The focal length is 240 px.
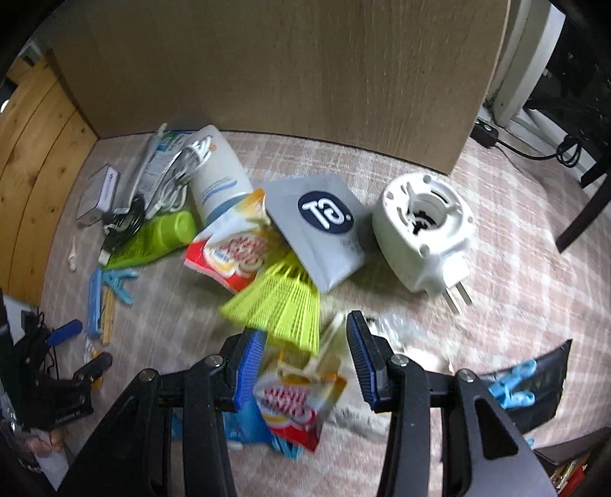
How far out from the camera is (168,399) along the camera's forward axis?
0.060 meters

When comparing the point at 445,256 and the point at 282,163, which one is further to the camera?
the point at 282,163

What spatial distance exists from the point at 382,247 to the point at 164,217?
6.62 inches

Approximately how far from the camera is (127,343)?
0.168 meters

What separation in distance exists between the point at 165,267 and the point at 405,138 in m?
0.224

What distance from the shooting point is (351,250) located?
0.129 metres

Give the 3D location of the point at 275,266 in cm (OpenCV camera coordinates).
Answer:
(-1.6, 0.6, 12.4)

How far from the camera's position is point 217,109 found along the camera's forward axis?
7.07 inches

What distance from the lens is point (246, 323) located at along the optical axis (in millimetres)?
104

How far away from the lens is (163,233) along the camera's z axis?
0.545 ft

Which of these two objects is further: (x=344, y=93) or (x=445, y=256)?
(x=344, y=93)

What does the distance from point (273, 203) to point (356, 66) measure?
106 mm

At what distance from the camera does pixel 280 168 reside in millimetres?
184

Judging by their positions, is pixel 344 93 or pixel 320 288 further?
pixel 344 93

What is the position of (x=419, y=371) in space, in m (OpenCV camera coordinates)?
(0.040, 0.041, 0.067)

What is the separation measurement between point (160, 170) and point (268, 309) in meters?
0.212

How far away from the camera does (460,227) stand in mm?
100

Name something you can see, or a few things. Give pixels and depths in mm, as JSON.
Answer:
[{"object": "yellow shuttlecock", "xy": [283, 302], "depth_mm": 111}, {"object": "grey pouch", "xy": [321, 229], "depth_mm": 128}, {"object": "board wall", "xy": [286, 65], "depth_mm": 123}]
